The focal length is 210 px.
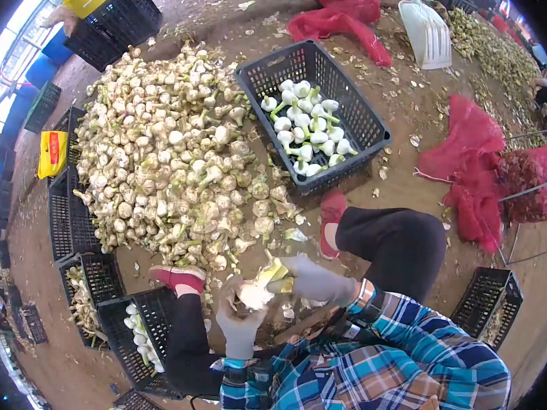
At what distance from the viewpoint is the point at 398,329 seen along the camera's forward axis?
0.883 feet

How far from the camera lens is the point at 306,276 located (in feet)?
1.030

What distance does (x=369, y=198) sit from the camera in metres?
0.702

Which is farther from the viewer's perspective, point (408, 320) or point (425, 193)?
point (425, 193)

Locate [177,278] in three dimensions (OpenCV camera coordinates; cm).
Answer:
(-35.2, 26.8, 68.3)

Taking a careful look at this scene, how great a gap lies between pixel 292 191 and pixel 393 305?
0.515m

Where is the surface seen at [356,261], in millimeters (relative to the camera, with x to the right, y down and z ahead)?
(297, 201, 694)

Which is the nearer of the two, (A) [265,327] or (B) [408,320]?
(B) [408,320]

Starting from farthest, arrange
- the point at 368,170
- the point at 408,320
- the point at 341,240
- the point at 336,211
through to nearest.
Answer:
the point at 368,170 > the point at 336,211 > the point at 341,240 > the point at 408,320

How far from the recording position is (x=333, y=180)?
707 millimetres

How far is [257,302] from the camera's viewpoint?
0.305 meters

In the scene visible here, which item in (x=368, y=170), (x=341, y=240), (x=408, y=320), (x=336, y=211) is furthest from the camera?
(x=368, y=170)

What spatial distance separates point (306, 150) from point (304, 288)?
489 millimetres

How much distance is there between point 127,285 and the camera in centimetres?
79.5

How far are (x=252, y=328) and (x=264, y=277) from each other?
94 millimetres

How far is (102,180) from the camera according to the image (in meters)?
0.641

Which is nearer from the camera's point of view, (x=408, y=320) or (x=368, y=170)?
(x=408, y=320)

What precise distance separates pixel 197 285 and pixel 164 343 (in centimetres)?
27.2

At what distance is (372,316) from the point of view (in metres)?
0.293

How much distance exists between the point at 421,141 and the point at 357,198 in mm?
412

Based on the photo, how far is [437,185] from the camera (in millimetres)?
690

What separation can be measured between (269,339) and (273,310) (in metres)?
0.120

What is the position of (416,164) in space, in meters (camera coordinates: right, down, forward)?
(0.584, -0.167, 0.700)
